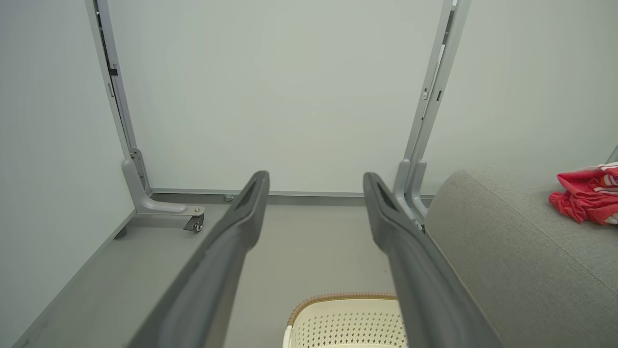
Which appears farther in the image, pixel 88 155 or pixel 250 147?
pixel 250 147

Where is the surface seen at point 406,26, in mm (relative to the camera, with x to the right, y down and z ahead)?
(289, -418, 702)

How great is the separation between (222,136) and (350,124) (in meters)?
0.44

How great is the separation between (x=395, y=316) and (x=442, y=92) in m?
0.70

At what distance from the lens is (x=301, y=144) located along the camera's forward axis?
2.760 ft

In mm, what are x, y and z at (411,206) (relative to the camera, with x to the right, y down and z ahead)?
(401, 158, 936)

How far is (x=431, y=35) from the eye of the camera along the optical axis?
28.35 inches

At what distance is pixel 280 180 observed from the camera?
0.90 meters

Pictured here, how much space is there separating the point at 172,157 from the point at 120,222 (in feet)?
0.83

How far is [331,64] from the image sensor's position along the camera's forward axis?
731 millimetres

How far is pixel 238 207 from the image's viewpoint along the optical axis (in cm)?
8.4

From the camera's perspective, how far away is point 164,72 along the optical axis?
0.70m

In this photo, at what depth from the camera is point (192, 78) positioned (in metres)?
0.71

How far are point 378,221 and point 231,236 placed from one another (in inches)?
1.99

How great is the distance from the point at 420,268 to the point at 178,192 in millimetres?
976

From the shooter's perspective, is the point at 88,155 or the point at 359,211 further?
the point at 359,211

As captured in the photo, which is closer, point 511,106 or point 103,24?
point 103,24

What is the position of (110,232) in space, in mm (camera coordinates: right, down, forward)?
(-557, 187, 642)

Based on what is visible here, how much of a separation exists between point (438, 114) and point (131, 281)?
1083 mm

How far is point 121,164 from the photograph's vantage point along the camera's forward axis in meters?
0.68

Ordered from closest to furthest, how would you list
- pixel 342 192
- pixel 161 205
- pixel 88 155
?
pixel 88 155
pixel 161 205
pixel 342 192

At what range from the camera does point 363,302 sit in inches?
18.88

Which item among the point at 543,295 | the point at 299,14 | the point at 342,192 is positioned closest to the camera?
the point at 543,295
